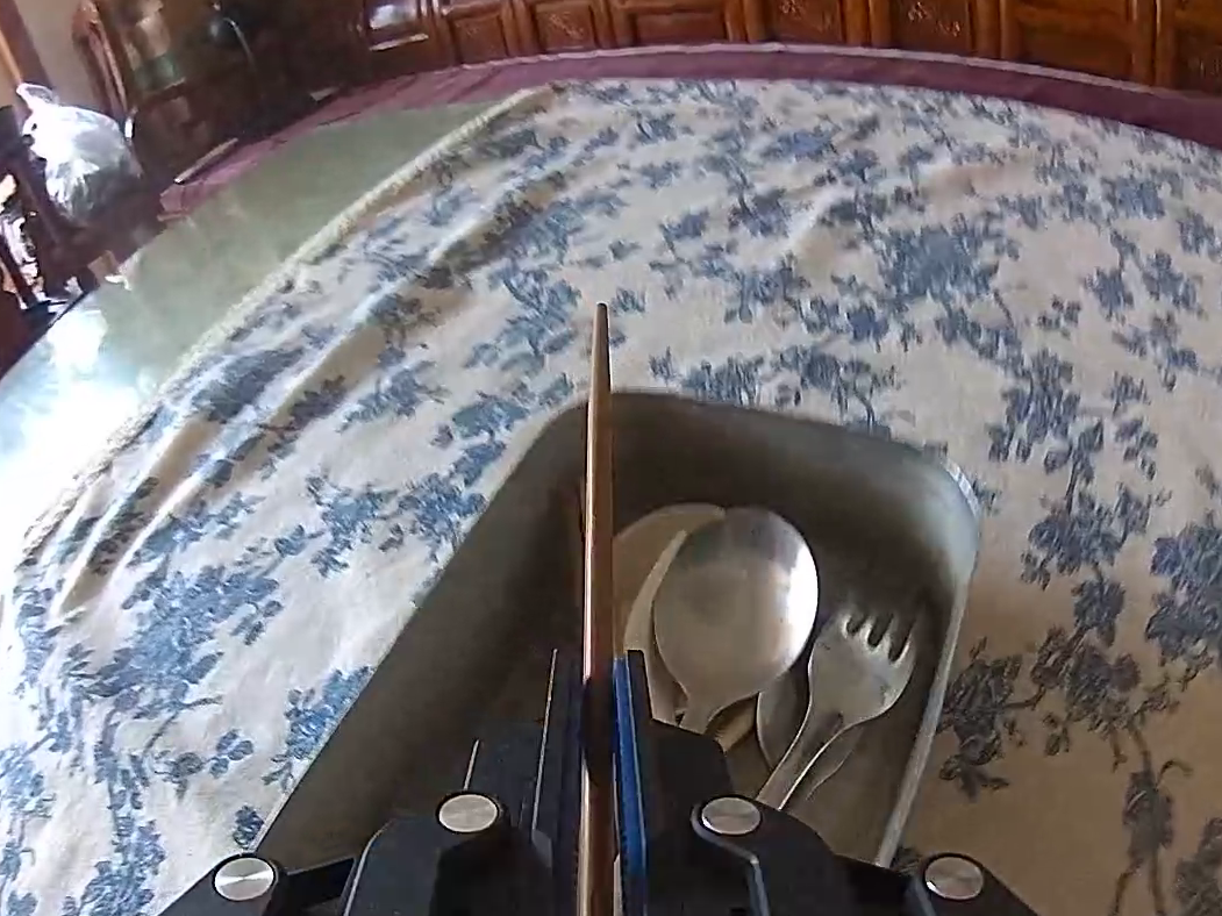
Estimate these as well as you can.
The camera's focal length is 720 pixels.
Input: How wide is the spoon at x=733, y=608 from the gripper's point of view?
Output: 4.8 cm
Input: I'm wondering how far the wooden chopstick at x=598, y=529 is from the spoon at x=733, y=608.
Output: 5.4 cm
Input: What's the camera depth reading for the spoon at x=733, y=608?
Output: 18.3 cm
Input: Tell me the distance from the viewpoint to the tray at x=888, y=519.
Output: 18.7 cm
